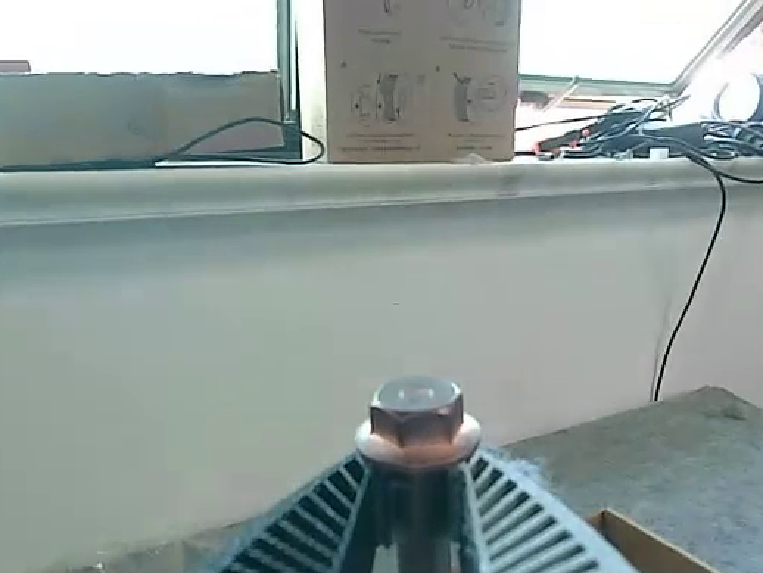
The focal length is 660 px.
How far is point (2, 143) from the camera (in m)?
0.39
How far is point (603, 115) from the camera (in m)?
0.73
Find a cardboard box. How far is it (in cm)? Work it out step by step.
Position in the image: (405, 80)
Edge pixels: (299, 81), (517, 81)
Size in pixels = 517 - 299 = 218 px
Real size ≈ 19.4 cm
Distance = focal length · real size / size in pixels = 660 · 19.4 / 218 = 58.7 cm
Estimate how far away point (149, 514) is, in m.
0.49
